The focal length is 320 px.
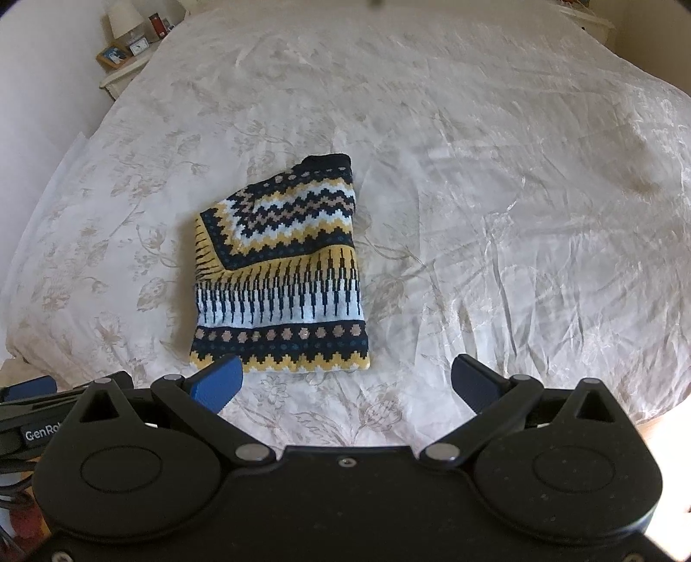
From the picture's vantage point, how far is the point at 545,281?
0.35 metres

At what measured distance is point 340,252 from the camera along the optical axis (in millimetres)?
343

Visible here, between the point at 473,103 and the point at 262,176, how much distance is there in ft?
1.33

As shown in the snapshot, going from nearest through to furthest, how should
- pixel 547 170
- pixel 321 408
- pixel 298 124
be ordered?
pixel 321 408
pixel 547 170
pixel 298 124

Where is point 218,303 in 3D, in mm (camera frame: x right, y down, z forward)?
(-151, 25, 344)

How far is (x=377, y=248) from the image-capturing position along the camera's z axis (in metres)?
0.40

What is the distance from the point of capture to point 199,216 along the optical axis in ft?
1.37

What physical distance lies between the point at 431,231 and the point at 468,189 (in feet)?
0.33

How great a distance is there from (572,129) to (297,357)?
0.56 meters

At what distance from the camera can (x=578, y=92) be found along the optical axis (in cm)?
45.0

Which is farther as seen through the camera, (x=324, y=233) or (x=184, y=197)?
(x=184, y=197)

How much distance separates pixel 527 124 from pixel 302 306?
0.49 metres

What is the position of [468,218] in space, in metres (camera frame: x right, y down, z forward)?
(0.156, -0.083, 0.407)

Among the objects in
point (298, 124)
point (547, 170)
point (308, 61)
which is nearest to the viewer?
point (547, 170)

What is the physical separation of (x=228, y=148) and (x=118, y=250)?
27.4 centimetres

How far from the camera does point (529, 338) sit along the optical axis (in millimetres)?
335

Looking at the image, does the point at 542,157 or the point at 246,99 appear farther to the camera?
the point at 246,99

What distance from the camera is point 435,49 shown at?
61.7 cm

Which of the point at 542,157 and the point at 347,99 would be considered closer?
the point at 542,157

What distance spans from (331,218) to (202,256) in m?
0.18

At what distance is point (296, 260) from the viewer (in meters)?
0.35

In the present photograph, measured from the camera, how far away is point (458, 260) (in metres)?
0.38

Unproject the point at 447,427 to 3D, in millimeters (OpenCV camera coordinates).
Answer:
(99, 152, 299)
